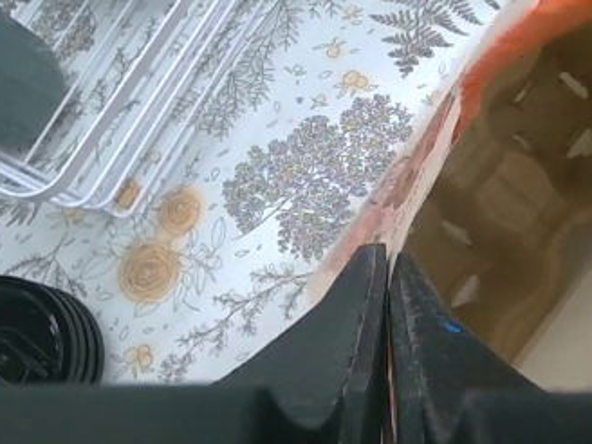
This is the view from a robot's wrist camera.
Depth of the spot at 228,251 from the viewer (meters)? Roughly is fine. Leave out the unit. 0.45
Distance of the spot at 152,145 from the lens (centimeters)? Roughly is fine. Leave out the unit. 48
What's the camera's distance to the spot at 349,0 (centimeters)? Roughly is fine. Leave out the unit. 48
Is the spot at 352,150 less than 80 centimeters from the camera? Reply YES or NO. YES
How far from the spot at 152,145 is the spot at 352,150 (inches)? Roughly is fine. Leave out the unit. 5
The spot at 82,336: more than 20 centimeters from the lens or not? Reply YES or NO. YES
